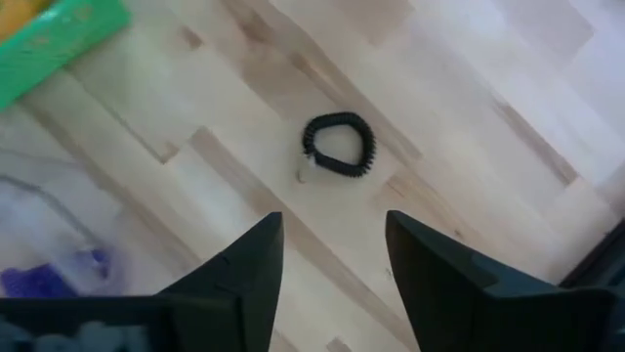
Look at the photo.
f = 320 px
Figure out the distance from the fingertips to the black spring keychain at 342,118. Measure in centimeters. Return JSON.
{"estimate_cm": 14.6}

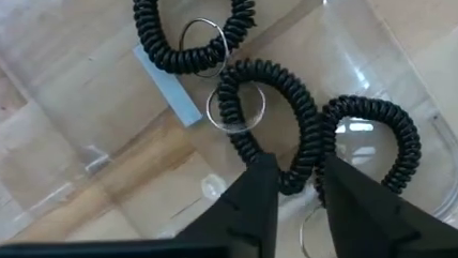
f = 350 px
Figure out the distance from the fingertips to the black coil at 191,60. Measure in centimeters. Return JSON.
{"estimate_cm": 6.7}

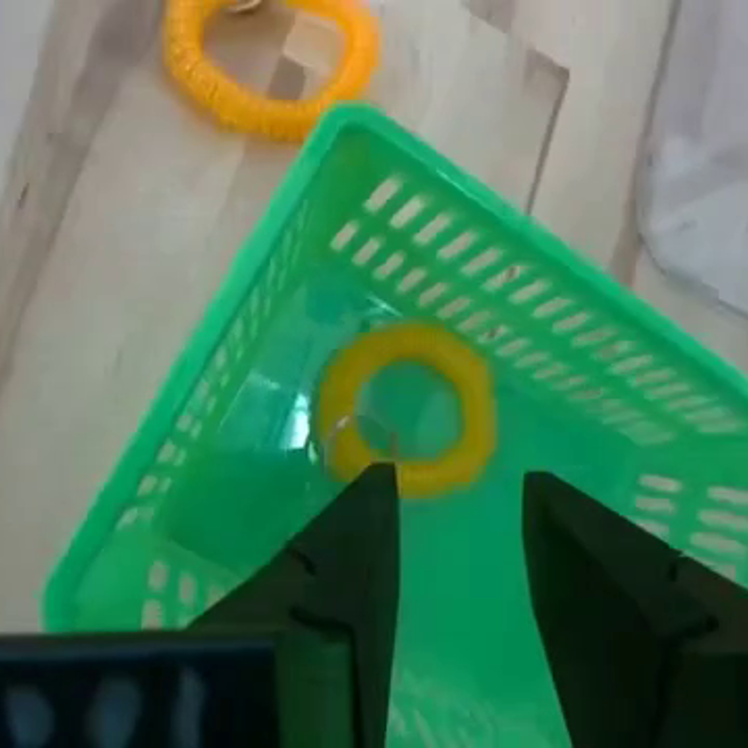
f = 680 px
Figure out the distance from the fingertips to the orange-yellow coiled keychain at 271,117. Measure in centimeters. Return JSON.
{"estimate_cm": 11.9}

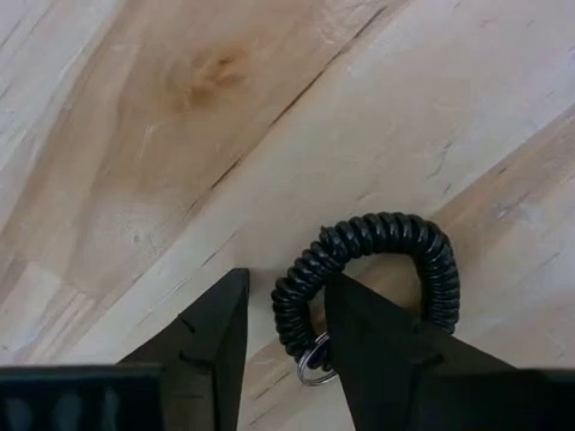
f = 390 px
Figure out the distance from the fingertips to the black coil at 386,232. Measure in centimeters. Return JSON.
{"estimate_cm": 3.2}

